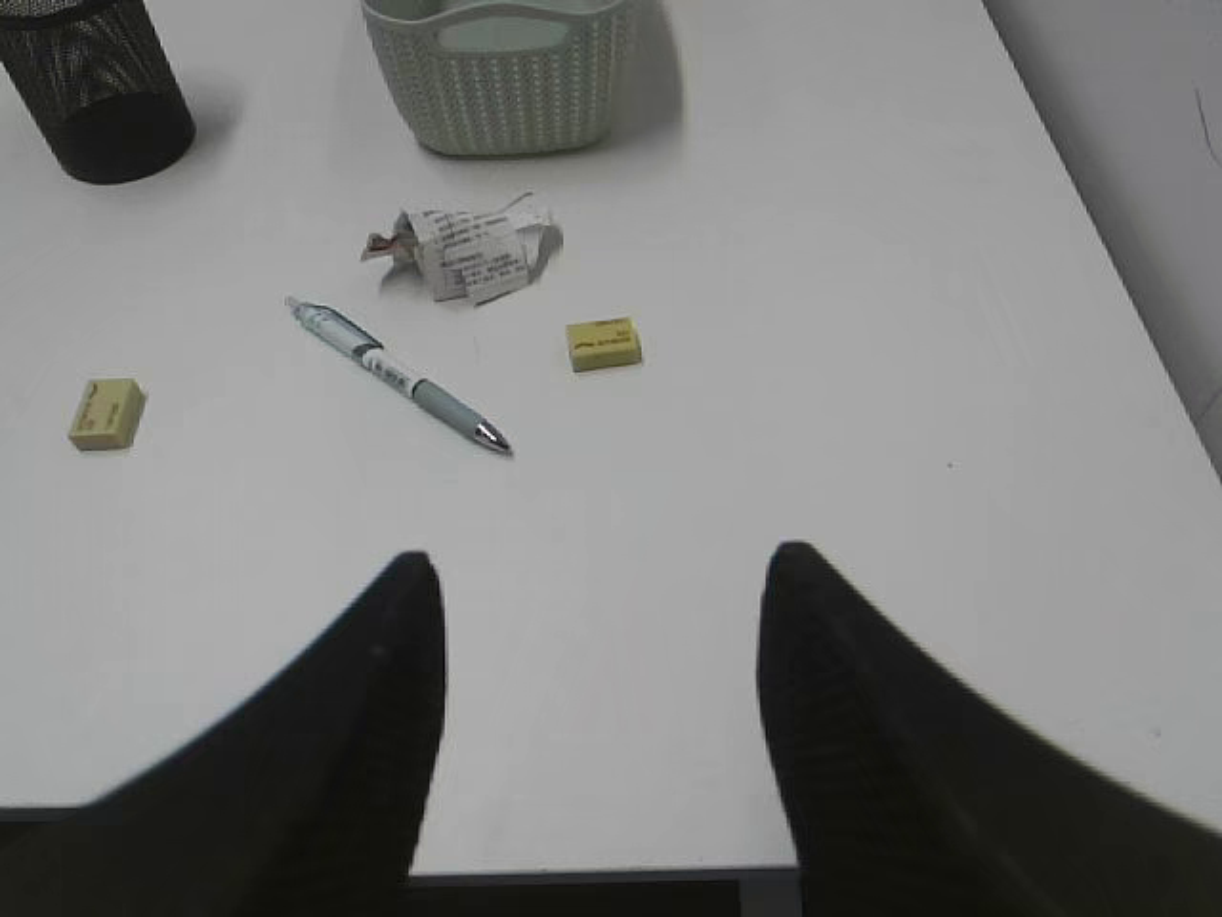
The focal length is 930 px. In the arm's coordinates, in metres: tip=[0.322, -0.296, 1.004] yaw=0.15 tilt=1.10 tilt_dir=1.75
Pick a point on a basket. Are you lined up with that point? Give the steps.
Basket: pixel (508, 86)
Spot straight below the gripper: below the image
Offset right in the image ≈ -0.052 m
Offset up in the image ≈ 0.389 m
Image right, in the arm's axes = (cos(yaw), sin(yaw)) = (cos(0.15), sin(0.15)) = (0.989, 0.149)
Image up, in the arm's axes = (-sin(yaw), cos(yaw)) = (-0.149, 0.989)
Move = offset right × image right + offset up × image up = -0.052 × (0.989, 0.149) + 0.389 × (-0.149, 0.989) = (-0.109, 0.377) m
Goal = tip + move = (0.322, -0.296) + (-0.109, 0.377) = (0.213, 0.081) m
Length of the move = √((-0.109)² + 0.377²) = 0.392 m
Lined up (within 0.02 m)? 0.392 ≥ 0.02, so no
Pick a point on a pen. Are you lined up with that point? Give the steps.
Pen: pixel (396, 373)
Spot straight below the gripper: below the image
Offset right in the image ≈ -0.102 m
Offset up in the image ≈ 0.233 m
Image right, in the arm's axes = (cos(yaw), sin(yaw)) = (cos(0.15), sin(0.15)) = (0.989, 0.149)
Image up, in the arm's axes = (-sin(yaw), cos(yaw)) = (-0.149, 0.989)
Move = offset right × image right + offset up × image up = -0.102 × (0.989, 0.149) + 0.233 × (-0.149, 0.989) = (-0.136, 0.215) m
Goal = tip + move = (0.322, -0.296) + (-0.136, 0.215) = (0.186, -0.081) m
Length of the move = √((-0.136)² + 0.215²) = 0.254 m
Lined up (within 0.02 m)? 0.254 ≥ 0.02, so no
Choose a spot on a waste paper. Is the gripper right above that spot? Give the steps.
Waste paper: pixel (464, 251)
Spot straight below the gripper: below the image
Offset right in the image ≈ -0.073 m
Offset up in the image ≈ 0.294 m
Image right, in the arm's axes = (cos(yaw), sin(yaw)) = (cos(0.15), sin(0.15)) = (0.989, 0.149)
Image up, in the arm's axes = (-sin(yaw), cos(yaw)) = (-0.149, 0.989)
Move = offset right × image right + offset up × image up = -0.073 × (0.989, 0.149) + 0.294 × (-0.149, 0.989) = (-0.116, 0.280) m
Goal = tip + move = (0.322, -0.296) + (-0.116, 0.280) = (0.206, -0.016) m
Length of the move = √((-0.116)² + 0.280²) = 0.303 m
Lined up (within 0.02 m)? 0.303 ≥ 0.02, so no
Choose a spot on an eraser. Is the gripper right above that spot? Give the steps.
Eraser: pixel (604, 346)
Spot straight below the gripper: below the image
Offset right in the image ≈ -0.007 m
Offset up in the image ≈ 0.245 m
Image right, in the arm's axes = (cos(yaw), sin(yaw)) = (cos(0.15), sin(0.15)) = (0.989, 0.149)
Image up, in the arm's axes = (-sin(yaw), cos(yaw)) = (-0.149, 0.989)
Move = offset right × image right + offset up × image up = -0.007 × (0.989, 0.149) + 0.245 × (-0.149, 0.989) = (-0.043, 0.241) m
Goal = tip + move = (0.322, -0.296) + (-0.043, 0.241) = (0.279, -0.055) m
Length of the move = √((-0.043)² + 0.241²) = 0.245 m
Lined up (within 0.02 m)? 0.245 ≥ 0.02, so no
